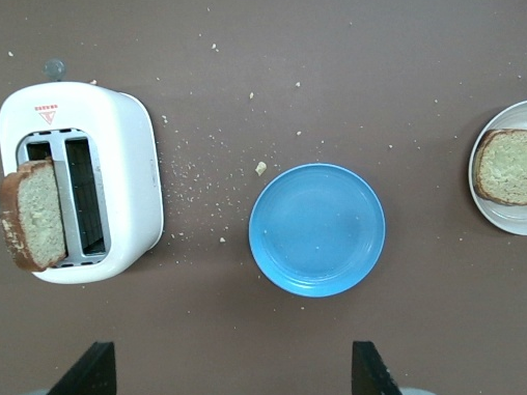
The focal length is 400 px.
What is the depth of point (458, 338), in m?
0.634
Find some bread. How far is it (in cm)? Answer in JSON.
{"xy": [521, 165], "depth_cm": 57.5}
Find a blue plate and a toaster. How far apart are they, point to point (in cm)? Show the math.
Blue plate: at (317, 227), depth: about 60.0 cm
Toaster: at (94, 131), depth: about 42.2 cm
Offset in the image plane: about 28.4 cm
Depth offset = 60.0 - 42.2 = 17.8 cm
Straight-line distance = sqrt(offset in the image plane^2 + depth offset^2) = sqrt(28.4^2 + 17.8^2) = 33.5 cm
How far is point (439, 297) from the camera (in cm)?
62.4
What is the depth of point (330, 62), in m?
0.574
